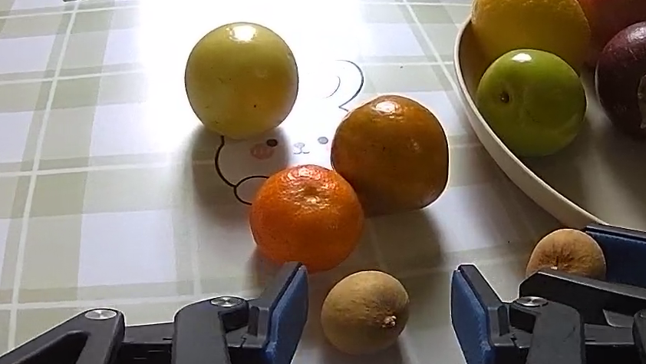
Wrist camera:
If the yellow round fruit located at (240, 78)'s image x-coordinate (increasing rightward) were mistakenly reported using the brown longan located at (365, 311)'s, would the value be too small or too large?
too large
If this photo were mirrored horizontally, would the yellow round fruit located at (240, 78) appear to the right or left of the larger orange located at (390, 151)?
right
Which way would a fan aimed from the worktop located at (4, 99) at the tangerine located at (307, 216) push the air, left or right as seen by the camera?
right
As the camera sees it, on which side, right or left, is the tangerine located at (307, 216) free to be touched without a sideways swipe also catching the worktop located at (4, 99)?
right
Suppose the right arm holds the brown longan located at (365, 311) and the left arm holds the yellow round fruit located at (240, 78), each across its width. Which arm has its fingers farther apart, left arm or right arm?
left arm
